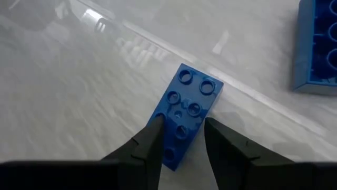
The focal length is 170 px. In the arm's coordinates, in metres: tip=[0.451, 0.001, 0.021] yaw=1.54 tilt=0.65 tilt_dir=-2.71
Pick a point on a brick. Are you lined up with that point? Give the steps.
Brick: pixel (186, 110)
Where the gripper would land, going straight down: (185, 125)
Gap right in the picture ≈ 0.002 m
Gap up in the picture ≈ 0.009 m
Picture right, in the arm's axes = (cos(yaw), sin(yaw)) = (cos(1.54), sin(1.54)) = (0.031, 1.000)
Picture up, in the arm's axes = (-sin(yaw), cos(yaw)) = (-1.000, 0.031)
Move = gap right × picture right + gap up × picture up = 0.002 × (0.031, 1.000) + 0.009 × (-1.000, 0.031) = (-0.009, 0.002) m
Target = tip + move = (0.451, 0.001) + (-0.009, 0.002) = (0.442, 0.003) m
Length of the move = √((-0.009)² + 0.002²) = 0.009 m
Lined up (within 0.02 m)? 0.009 < 0.02, so yes
